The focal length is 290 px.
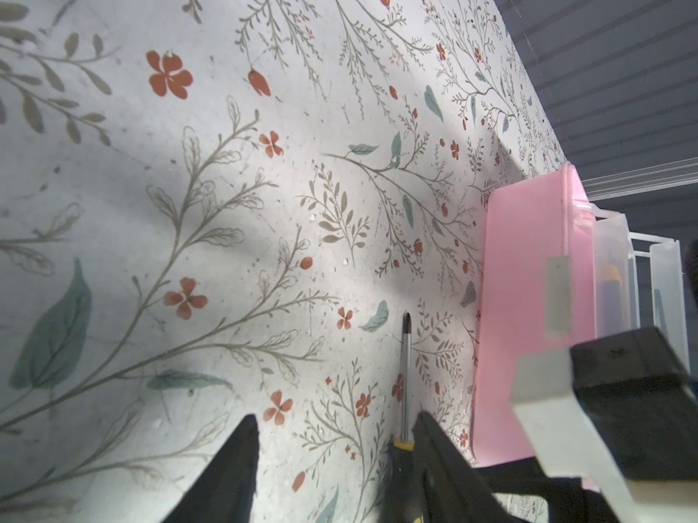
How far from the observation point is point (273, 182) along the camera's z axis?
0.454 feet

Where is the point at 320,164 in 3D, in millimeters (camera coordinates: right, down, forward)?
(-16, -49, 159)

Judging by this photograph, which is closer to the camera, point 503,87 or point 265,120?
point 265,120

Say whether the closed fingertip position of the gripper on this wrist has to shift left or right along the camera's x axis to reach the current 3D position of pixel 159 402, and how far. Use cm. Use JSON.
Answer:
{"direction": "left", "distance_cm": 6.2}

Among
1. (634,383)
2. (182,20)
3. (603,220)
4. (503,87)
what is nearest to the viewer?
(634,383)

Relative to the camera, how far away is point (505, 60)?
0.392 metres

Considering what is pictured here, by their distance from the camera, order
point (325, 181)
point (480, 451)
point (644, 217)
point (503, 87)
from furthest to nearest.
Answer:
point (644, 217)
point (503, 87)
point (480, 451)
point (325, 181)

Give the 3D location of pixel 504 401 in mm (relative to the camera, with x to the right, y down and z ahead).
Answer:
(128, 109, 250)

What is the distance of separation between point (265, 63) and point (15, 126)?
97 millimetres

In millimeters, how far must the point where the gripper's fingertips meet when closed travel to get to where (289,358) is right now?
51

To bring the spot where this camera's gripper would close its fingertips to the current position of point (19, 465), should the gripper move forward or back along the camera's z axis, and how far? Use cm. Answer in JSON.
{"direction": "back", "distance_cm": 1.7}

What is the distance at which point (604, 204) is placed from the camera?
757mm

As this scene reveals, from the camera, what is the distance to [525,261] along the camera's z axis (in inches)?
10.59

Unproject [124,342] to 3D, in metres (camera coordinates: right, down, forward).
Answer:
(-0.075, 0.025, 0.094)

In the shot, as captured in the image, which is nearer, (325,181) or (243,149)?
(243,149)

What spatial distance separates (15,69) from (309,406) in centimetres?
15.5

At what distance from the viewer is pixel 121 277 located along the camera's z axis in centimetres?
9.5

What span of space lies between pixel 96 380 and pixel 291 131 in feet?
0.405

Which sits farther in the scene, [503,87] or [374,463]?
[503,87]

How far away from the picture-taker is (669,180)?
2.223ft

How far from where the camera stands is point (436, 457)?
7.6 cm

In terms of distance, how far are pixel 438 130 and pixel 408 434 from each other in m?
0.223

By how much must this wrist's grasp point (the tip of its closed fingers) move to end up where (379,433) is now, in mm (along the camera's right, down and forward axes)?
(23, 47, 85)

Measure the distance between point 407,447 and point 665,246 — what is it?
14.91 inches

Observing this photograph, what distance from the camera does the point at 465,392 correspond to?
26.2 cm

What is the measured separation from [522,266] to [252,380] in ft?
0.810

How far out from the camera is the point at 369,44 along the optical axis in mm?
196
